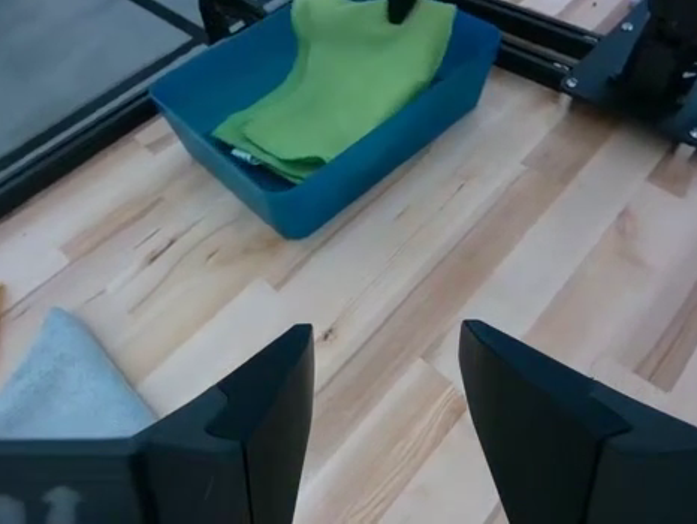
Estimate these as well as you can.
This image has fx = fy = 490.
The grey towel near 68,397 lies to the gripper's left.
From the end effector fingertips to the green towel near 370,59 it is 0.377m.
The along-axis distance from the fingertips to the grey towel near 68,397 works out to 0.165m.
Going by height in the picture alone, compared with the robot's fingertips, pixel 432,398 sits lower.
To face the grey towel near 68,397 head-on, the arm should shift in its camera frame down.
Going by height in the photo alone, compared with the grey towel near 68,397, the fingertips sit higher.
